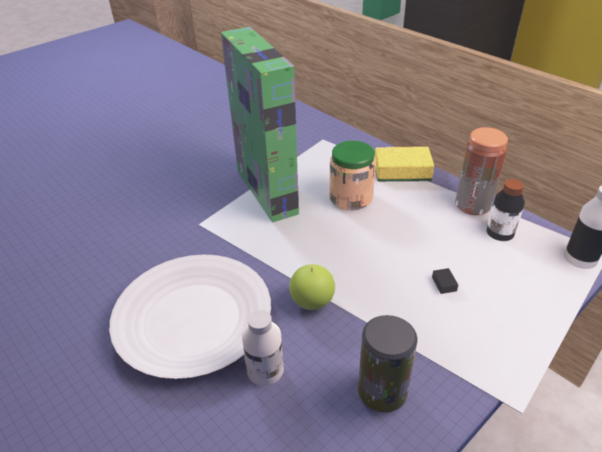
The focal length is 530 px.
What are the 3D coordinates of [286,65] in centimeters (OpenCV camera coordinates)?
(-2.2, -24.4, 80.8)

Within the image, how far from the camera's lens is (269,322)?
2.182ft

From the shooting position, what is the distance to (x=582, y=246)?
84.9 cm

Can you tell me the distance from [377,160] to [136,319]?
1.824 ft

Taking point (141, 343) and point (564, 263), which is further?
point (564, 263)

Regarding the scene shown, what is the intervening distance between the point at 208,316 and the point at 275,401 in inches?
7.10

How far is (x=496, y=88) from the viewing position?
1218 mm

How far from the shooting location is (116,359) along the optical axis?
2.493 ft

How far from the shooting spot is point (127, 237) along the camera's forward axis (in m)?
0.963

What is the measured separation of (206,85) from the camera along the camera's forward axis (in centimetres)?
143.5

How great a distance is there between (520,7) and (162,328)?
6.297ft

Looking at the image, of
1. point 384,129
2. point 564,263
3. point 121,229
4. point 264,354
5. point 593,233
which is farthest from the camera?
point 384,129

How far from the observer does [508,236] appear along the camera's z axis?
92.1cm

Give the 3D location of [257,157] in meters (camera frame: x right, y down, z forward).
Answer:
(-0.077, -0.121, 0.942)

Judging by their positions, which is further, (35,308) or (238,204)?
(238,204)

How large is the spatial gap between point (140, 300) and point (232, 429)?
26.6 centimetres

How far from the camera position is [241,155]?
1.047 meters

